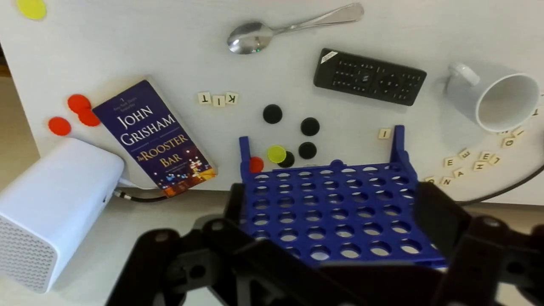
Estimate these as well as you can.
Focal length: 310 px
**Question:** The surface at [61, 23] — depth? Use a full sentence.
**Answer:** Along the camera's viewing axis, the surface at [61, 23] is 43.3 cm out.

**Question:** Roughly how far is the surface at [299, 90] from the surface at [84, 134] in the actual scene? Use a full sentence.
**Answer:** As the crow flies, the surface at [299, 90] to the surface at [84, 134] is 36.5 cm.

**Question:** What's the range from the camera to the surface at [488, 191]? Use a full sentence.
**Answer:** The distance between the lens and the surface at [488, 191] is 60.2 cm.

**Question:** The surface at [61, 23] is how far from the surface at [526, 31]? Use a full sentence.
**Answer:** The distance from the surface at [526, 31] to the surface at [61, 23] is 65.9 cm.

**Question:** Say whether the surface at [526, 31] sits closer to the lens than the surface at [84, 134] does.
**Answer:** Yep.

